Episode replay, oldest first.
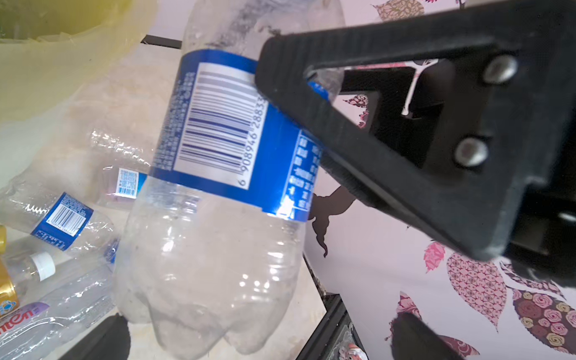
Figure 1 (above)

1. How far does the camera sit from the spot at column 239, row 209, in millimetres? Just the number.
87
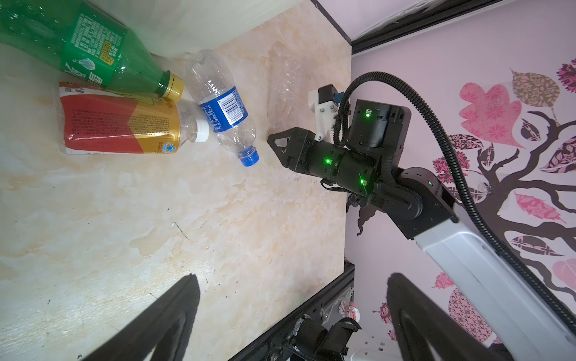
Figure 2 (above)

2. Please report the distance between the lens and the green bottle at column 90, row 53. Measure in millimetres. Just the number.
171
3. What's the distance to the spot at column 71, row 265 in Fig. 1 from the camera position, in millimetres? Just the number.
344
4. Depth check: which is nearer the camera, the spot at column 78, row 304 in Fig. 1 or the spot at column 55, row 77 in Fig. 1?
spot at column 55, row 77 in Fig. 1
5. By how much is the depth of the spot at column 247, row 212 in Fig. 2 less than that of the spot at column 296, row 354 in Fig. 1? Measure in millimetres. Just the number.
233
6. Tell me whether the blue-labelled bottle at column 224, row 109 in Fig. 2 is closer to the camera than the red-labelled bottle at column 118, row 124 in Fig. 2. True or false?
False.
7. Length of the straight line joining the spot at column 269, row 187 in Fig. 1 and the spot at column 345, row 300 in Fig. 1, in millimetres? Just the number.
778
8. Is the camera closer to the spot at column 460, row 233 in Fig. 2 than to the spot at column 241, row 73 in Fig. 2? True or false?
True.
